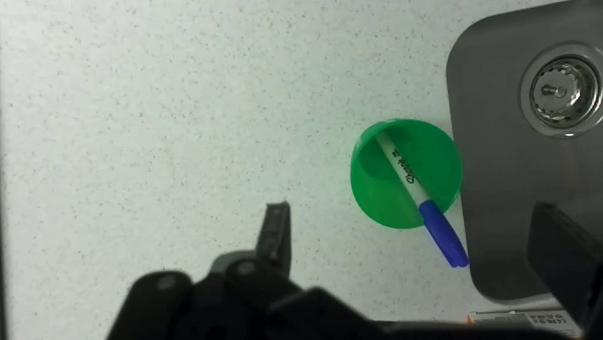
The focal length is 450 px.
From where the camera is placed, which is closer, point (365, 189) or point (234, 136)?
point (365, 189)

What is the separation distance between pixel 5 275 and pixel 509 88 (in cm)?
46.5

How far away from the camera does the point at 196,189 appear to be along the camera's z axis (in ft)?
1.29

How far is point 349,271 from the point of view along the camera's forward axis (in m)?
0.42

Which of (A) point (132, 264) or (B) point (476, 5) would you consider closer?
(B) point (476, 5)

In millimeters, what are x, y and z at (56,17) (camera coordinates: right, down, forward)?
(-189, -118, 358)

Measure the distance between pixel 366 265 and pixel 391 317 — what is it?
6.0cm

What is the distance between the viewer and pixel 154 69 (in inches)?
14.51

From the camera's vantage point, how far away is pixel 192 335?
11.1 cm

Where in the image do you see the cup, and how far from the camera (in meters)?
(377,196), 0.331 meters

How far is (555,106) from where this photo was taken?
0.38 metres

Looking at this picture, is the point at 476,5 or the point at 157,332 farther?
the point at 476,5

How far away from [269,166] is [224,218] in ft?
0.20

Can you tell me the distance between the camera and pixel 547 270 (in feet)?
0.48

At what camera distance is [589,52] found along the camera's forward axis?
366mm

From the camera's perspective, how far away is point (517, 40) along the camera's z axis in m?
0.36

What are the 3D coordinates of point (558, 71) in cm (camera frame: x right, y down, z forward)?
(21.5, -8.2, 36.9)

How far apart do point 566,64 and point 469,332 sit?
35.2 cm
